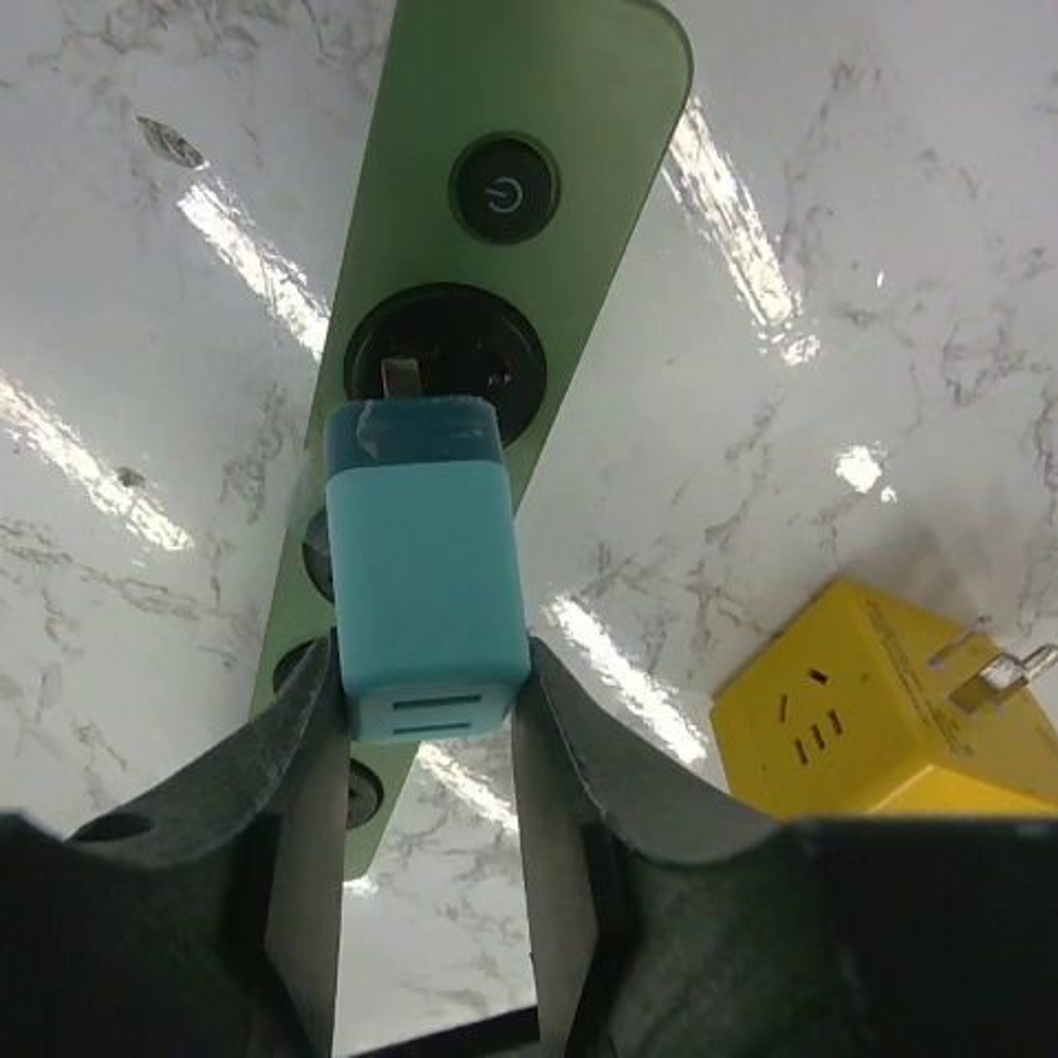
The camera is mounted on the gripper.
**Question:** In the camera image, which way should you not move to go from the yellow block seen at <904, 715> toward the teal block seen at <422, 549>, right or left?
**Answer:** right

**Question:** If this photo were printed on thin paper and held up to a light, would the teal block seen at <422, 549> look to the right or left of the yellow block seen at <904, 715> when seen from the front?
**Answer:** left

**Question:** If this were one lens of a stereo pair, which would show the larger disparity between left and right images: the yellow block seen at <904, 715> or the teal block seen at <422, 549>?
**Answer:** the teal block

